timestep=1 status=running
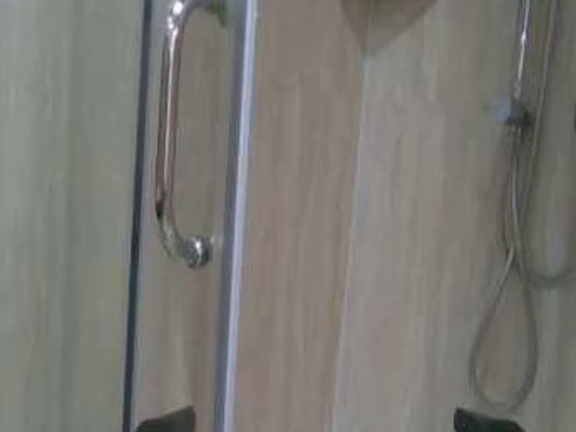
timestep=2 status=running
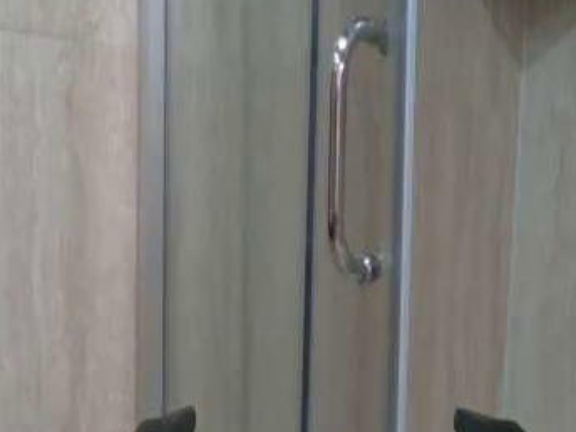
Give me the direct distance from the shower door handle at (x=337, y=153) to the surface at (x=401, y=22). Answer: 0.093m
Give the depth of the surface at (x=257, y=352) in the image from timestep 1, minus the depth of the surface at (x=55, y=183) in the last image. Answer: 0.397m
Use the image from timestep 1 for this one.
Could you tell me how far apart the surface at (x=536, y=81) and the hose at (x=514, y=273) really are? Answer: 0.274m
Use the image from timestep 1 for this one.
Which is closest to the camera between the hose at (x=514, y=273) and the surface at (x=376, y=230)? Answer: The hose at (x=514, y=273)
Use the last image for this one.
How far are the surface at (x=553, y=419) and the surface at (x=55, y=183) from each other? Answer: 1.032m
